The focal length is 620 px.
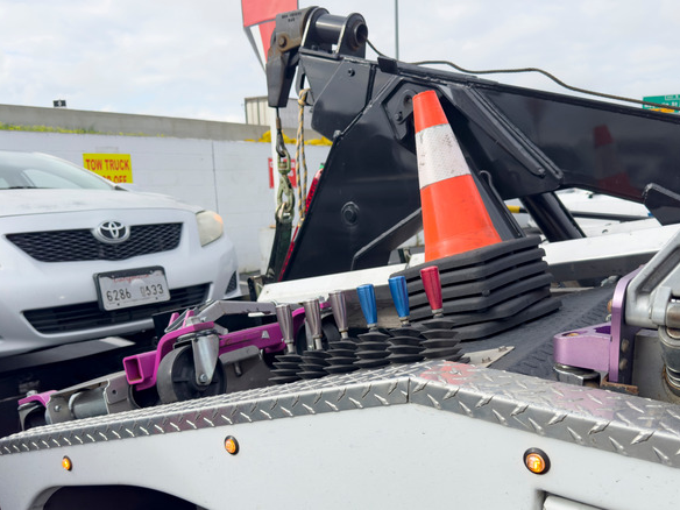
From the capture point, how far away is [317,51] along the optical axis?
2.87 meters

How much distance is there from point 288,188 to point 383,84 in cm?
72

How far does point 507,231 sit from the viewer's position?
2.14 meters

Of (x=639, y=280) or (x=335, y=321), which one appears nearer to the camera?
(x=639, y=280)

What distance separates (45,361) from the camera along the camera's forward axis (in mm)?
2878

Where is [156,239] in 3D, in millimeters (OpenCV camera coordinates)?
(-963, -83, 3332)

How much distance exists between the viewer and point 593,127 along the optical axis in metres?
2.36

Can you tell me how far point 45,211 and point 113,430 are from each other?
5.67 ft

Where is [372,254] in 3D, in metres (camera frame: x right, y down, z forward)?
(0.14, 0.00, 2.77)

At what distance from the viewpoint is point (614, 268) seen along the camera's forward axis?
212cm

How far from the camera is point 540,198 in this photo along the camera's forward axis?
2975 millimetres

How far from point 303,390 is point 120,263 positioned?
2.06 m

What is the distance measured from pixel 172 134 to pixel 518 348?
20.9 m

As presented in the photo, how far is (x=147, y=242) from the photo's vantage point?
3.27m

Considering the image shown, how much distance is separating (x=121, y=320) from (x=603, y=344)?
2.42 meters

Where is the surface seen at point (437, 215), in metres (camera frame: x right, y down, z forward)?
(0.34, -0.14, 2.14)

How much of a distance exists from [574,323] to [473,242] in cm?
42

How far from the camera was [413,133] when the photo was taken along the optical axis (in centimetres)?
254

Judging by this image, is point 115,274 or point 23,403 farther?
point 115,274

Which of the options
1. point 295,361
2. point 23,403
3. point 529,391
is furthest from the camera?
point 23,403

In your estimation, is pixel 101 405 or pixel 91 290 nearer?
pixel 101 405

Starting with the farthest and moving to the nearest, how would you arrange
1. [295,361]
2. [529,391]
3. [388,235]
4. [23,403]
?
1. [388,235]
2. [23,403]
3. [295,361]
4. [529,391]

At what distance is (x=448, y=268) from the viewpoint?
1.80 m
